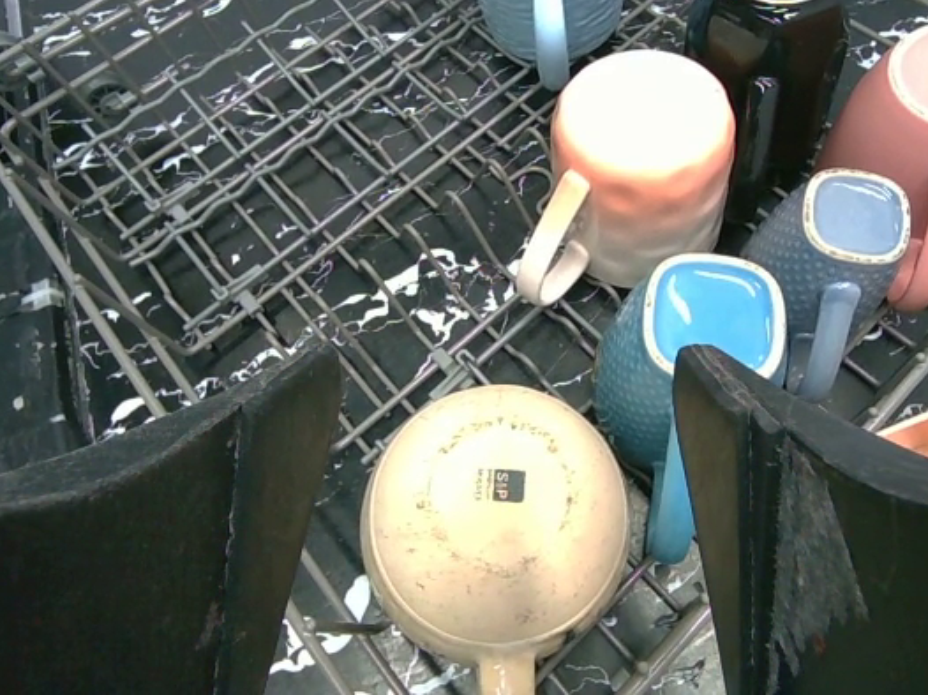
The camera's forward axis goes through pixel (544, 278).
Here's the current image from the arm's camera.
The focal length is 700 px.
Can you work out the 3D position of the tan cup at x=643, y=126 relative to the camera? Please use x right, y down, z forward and give the numbers in metres.
Answer:
(0.043, -0.066, 0.301)
